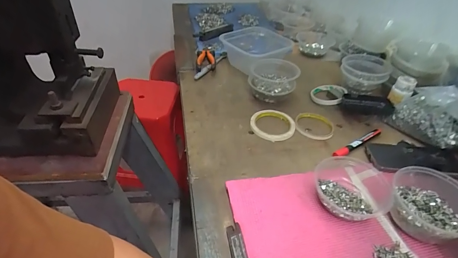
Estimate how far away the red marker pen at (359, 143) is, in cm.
56.7
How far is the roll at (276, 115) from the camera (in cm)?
61.2
